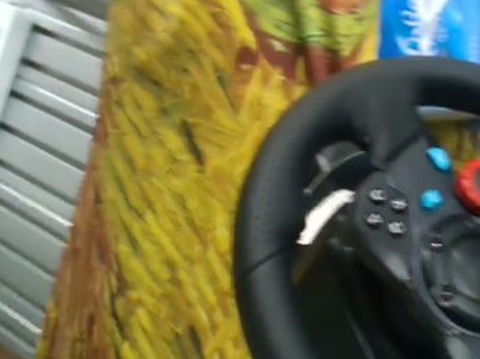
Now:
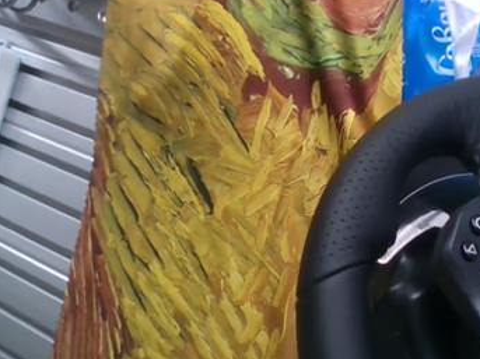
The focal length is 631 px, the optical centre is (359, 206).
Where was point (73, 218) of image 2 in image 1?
[77, 170]
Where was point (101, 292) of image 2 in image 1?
[99, 238]
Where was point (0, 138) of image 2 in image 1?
[13, 93]
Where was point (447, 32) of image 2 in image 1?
[415, 17]
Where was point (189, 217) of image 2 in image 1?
[182, 174]
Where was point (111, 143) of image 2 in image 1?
[113, 101]
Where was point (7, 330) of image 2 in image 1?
[13, 268]
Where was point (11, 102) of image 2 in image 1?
[24, 60]
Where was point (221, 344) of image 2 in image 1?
[206, 290]
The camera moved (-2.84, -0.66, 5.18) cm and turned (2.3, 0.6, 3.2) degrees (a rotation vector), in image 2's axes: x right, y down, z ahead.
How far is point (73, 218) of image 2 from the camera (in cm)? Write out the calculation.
Same point in image 1: (77, 170)
Lens distortion: small
Corrected for the turn = (77, 170) rotated by (-2.3, -0.6, -3.2) degrees = (68, 211)
Parallax in y = 211 - 218 = -7 px, too small to triangulate
Depth by eye: about 60.1 cm
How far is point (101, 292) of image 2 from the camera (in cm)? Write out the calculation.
Same point in image 1: (99, 238)
Lens distortion: small
Corrected for the turn = (99, 238) rotated by (-2.3, -0.6, -3.2) degrees = (93, 278)
Parallax in y = 278 - 292 = -14 px
Pixels from centre = 278 - 206 = 72 px
Depth = (focal length * move down - pixels from centre * move ahead) / parallax = (631 * (-0.66) - 72 * 5.18) / (-14) = (-416.46 - 372.96) / (-14) = -789.42 / (-14) = 56.4 cm
